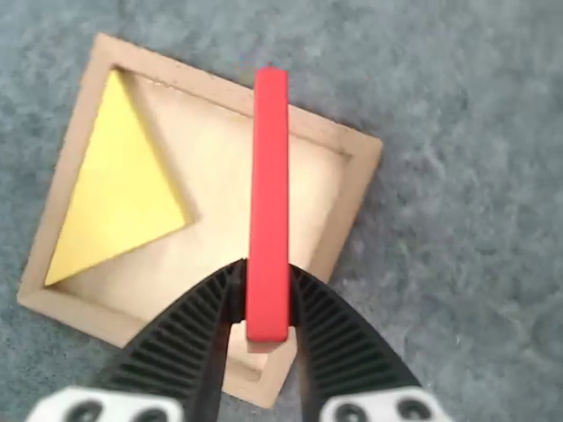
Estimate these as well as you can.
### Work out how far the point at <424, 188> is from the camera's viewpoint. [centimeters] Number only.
16.8

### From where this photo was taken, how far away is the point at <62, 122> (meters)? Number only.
0.174

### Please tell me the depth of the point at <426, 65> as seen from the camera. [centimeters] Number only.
16.3

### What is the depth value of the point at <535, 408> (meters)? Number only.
0.175

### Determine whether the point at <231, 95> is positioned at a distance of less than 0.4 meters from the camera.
yes

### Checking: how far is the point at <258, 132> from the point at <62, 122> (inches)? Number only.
4.4

